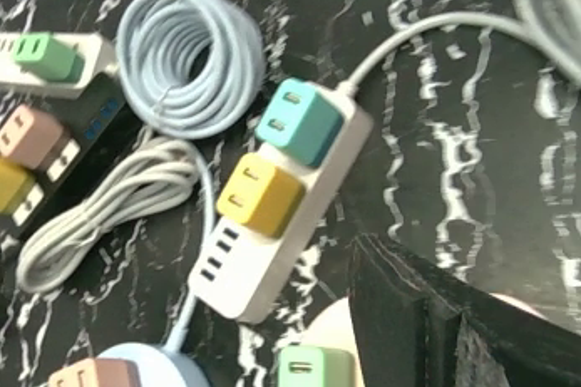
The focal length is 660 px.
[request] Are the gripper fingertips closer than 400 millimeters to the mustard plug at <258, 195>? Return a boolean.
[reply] true
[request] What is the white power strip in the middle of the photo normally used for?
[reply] It is normally used to supply electricity to several devices from a single wall outlet.
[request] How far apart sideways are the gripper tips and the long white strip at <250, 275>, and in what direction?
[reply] right 36 millimeters
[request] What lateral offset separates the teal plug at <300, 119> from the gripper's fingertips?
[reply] right 63 millimeters
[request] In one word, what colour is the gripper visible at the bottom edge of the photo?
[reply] Black
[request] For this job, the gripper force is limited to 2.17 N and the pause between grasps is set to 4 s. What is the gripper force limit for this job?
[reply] The gripper force limit for this job is 2.17 N.
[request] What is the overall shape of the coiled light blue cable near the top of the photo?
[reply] A round ring
